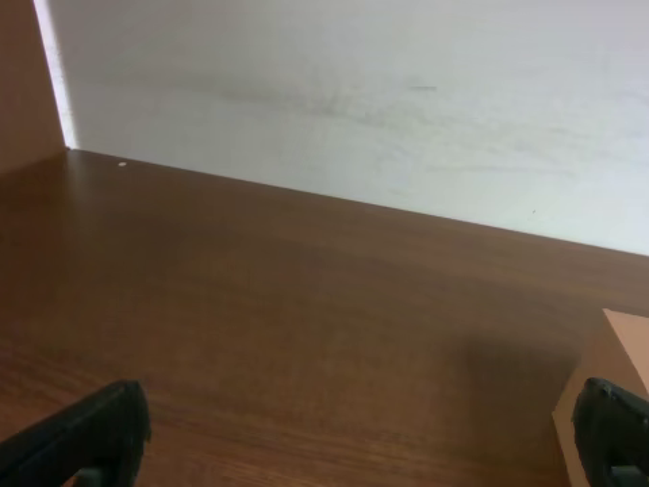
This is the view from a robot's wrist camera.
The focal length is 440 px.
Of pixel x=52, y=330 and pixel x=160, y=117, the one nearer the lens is pixel x=52, y=330.
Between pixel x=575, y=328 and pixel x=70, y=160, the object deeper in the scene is pixel x=70, y=160.
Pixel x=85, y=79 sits sixty-seven centimetres from the camera.
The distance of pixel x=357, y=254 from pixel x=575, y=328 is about twenty-four centimetres.
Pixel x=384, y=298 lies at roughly forty-four centimetres from the camera.
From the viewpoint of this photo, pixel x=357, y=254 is fifty-one centimetres away.
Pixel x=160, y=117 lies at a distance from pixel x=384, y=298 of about forty-five centimetres.
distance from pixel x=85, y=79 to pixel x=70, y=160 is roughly twelve centimetres
